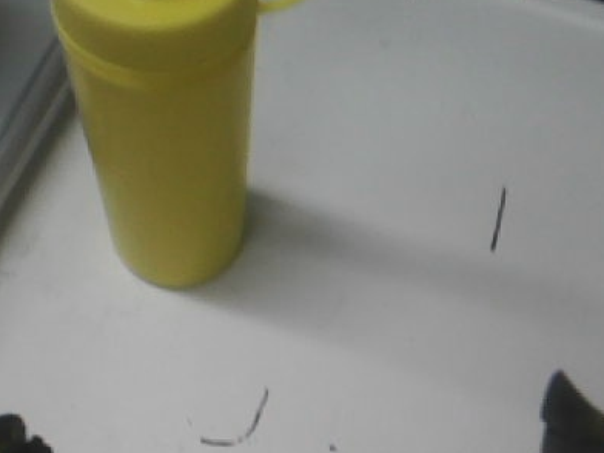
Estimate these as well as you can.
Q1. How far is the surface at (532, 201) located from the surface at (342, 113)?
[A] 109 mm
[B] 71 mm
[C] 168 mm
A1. A

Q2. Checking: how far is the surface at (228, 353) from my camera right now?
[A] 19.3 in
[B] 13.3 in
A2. B

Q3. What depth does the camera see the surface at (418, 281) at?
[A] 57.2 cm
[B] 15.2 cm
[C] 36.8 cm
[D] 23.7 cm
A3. C

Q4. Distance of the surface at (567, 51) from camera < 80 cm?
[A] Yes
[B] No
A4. A

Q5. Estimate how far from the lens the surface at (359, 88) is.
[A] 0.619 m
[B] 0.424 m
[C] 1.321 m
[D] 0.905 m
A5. B

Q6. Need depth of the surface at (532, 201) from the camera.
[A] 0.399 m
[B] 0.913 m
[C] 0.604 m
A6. A

